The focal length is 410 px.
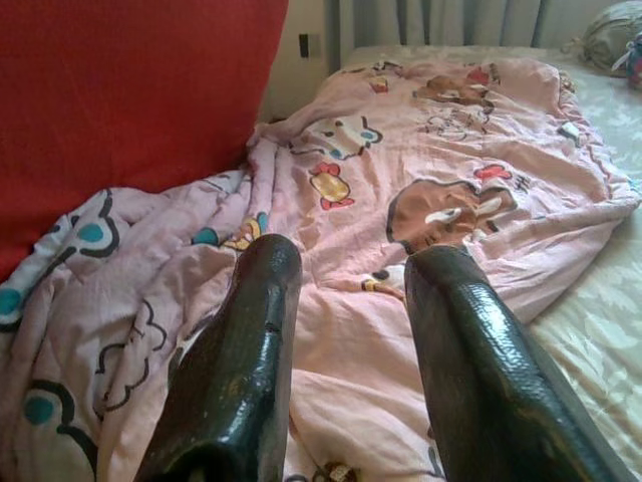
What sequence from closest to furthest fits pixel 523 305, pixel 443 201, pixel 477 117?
pixel 523 305 → pixel 443 201 → pixel 477 117

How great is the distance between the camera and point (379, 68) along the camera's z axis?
44.04 inches

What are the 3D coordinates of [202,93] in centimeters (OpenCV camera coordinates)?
(-17.8, -22.0, 59.5)

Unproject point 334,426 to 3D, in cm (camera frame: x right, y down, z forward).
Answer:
(0.9, 14.6, 32.3)

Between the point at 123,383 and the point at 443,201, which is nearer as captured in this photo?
the point at 123,383

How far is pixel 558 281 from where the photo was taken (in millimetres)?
501

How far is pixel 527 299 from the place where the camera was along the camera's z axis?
18.64 inches

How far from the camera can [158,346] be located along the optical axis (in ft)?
1.370

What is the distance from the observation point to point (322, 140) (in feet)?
2.685

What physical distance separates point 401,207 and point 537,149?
1.023ft

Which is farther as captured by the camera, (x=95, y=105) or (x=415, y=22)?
(x=415, y=22)

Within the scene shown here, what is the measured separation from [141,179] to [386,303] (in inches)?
15.42

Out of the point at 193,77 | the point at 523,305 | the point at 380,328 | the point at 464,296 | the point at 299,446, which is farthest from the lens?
the point at 193,77

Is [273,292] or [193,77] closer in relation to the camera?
[273,292]

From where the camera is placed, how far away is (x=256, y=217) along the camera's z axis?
0.558 m

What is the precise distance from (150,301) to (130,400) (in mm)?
100

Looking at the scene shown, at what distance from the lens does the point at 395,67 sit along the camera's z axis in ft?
3.704

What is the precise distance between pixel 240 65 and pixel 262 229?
0.956ft

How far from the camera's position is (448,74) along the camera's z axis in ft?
3.516

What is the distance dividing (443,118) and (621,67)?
56.5 centimetres

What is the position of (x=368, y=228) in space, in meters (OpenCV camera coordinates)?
(0.067, -0.022, 0.598)

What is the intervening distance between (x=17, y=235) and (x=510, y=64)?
42.29 inches

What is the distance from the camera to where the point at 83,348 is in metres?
0.395
